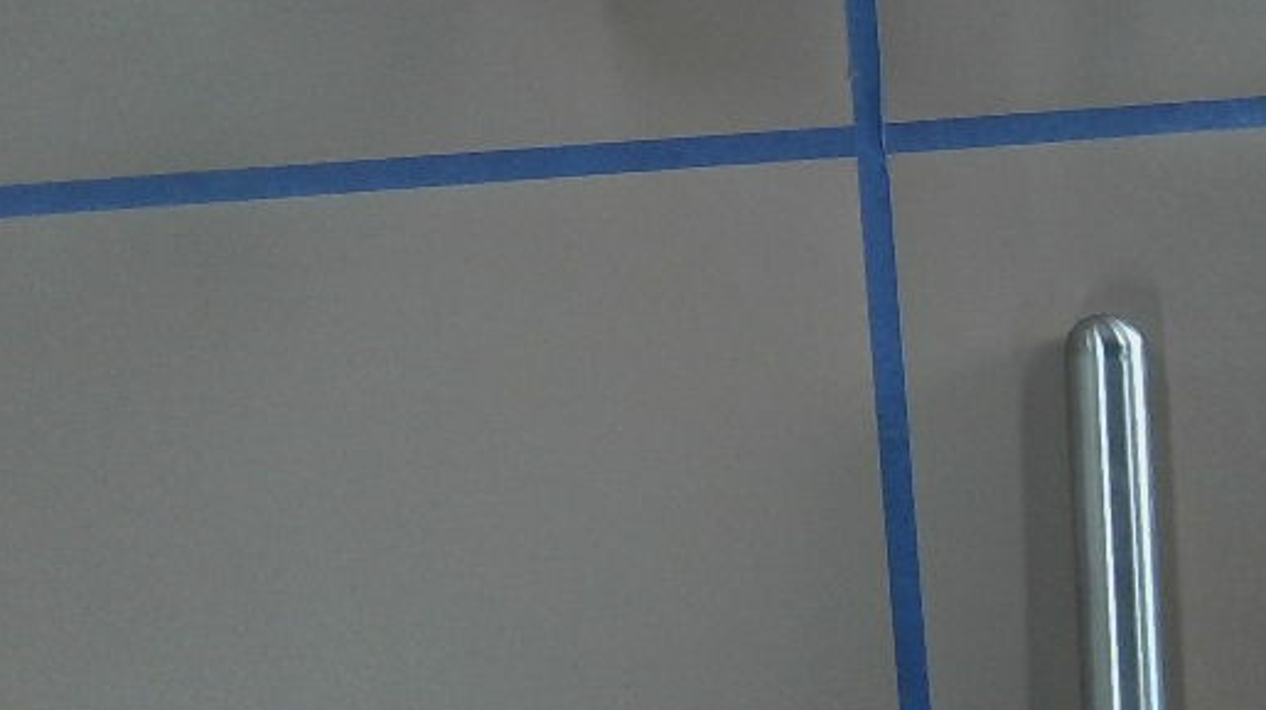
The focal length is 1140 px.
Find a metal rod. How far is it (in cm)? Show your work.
Position in the image: (1114, 477)
Edge pixels: (1081, 572), (1159, 568)
Span in pixels = sqrt((1159 - 1081)**2 + (572 - 568)**2) = 78 px
Physical span ~ 2.4 cm
Distance from the camera = focal length * physical span / span in pixels = 1140 * 2.4 / 78 = 35.1 cm
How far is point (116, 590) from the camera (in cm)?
34.5
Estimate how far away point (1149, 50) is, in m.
0.36
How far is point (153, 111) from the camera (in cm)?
34.8
